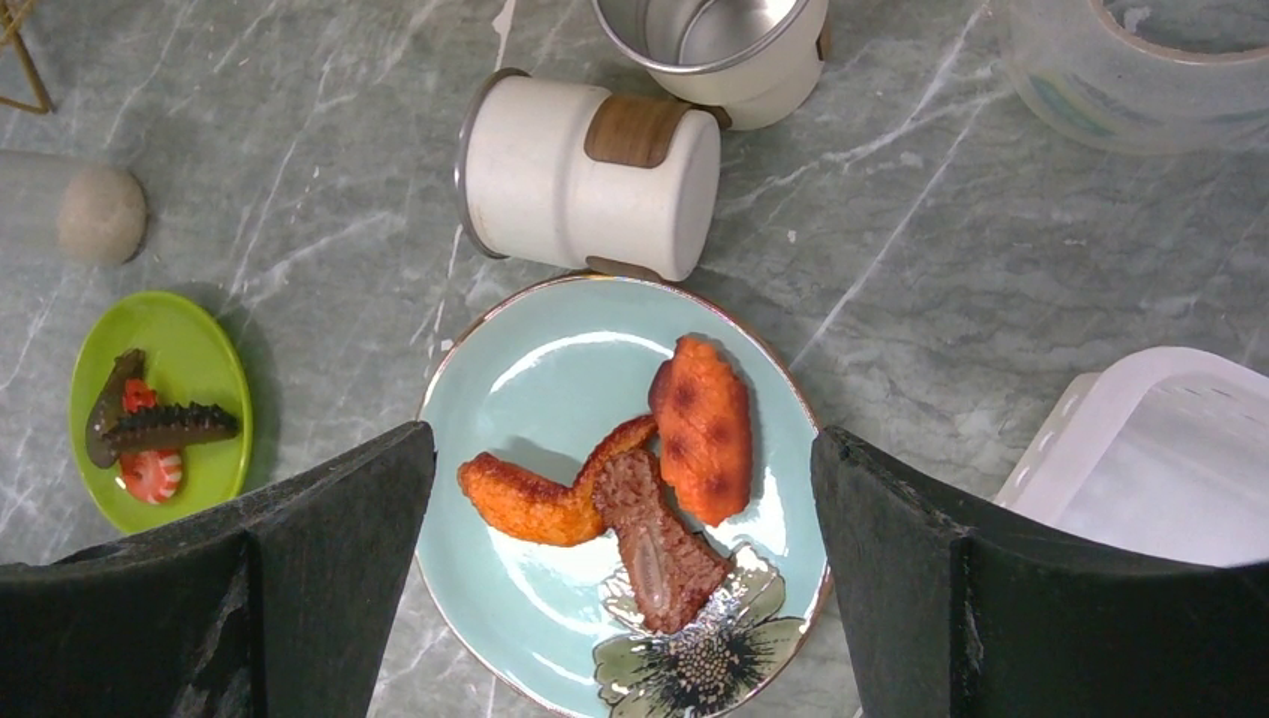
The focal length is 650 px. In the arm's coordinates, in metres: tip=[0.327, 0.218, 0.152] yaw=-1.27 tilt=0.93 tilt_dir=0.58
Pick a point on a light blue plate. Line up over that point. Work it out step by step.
Light blue plate: at (543, 377)
Where the gripper would land: (736, 405)
Error right in the picture ≈ -0.093 m
Error up in the picture ≈ 0.010 m
Picture right, in the arm's axes = (cos(yaw), sin(yaw)) = (cos(-1.27), sin(-1.27)) = (0.296, -0.955)
Picture up, in the arm's axes = (-sin(yaw), cos(yaw)) = (0.955, 0.296)
Move = error right * picture right + error up * picture up = -0.093 * (0.296, -0.955) + 0.010 * (0.955, 0.296) = (-0.018, 0.092) m
Goal = tip + move = (0.327, 0.218) + (-0.018, 0.092) = (0.309, 0.310) m
Length of the move = sqrt((-0.018)^2 + 0.092^2) = 0.094 m
Lined up to begin with (within 0.02 m)? 0.094 >= 0.02, so no
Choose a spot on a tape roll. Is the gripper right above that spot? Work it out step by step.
Tape roll: at (1144, 97)
Where the gripper would land: (736, 405)
Error right in the picture ≈ 0.132 m
Error up in the picture ≈ 0.097 m
Picture right, in the arm's axes = (cos(yaw), sin(yaw)) = (cos(-1.27), sin(-1.27)) = (0.296, -0.955)
Picture up, in the arm's axes = (-sin(yaw), cos(yaw)) = (0.955, 0.296)
Move = error right * picture right + error up * picture up = 0.132 * (0.296, -0.955) + 0.097 * (0.955, 0.296) = (0.132, -0.097) m
Goal = tip + move = (0.327, 0.218) + (0.132, -0.097) = (0.459, 0.121) m
Length of the move = sqrt(0.132^2 + (-0.097)^2) = 0.164 m
Lined up (within 0.02 m)? 0.164 >= 0.02, so no
